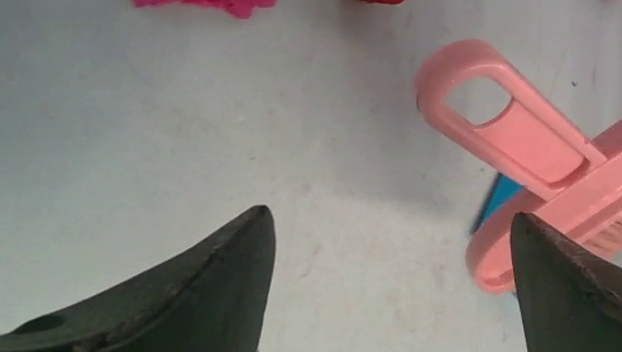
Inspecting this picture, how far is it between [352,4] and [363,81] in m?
0.036

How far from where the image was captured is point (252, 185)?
21.8 centimetres

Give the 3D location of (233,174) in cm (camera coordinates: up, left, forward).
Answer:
(0.1, 2.8, 21.2)

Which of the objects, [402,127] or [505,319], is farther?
[505,319]

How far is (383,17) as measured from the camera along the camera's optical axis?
0.264m

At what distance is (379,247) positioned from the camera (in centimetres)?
26.9

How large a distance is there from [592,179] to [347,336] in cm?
13.7

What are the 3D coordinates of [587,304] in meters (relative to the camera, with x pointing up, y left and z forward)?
(-0.021, -0.045, 0.083)

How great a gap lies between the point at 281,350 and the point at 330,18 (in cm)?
14.4

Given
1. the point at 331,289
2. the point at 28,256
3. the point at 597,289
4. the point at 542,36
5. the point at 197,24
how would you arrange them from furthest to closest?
1. the point at 542,36
2. the point at 331,289
3. the point at 197,24
4. the point at 28,256
5. the point at 597,289

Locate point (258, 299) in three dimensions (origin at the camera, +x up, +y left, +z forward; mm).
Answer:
(-30, 12, 137)

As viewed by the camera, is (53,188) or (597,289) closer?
(597,289)

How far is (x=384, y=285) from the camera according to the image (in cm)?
27.3

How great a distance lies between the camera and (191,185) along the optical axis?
7.92 inches

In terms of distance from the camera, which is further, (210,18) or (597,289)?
(210,18)

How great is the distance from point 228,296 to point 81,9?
109 millimetres

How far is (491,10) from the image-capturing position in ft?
1.093

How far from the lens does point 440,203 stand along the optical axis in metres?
0.302

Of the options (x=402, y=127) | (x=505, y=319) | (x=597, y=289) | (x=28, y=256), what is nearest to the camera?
(x=597, y=289)

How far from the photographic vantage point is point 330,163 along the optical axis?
24.5cm

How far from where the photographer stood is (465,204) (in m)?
0.319

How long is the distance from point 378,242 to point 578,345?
181mm

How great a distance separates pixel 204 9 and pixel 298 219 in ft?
0.298
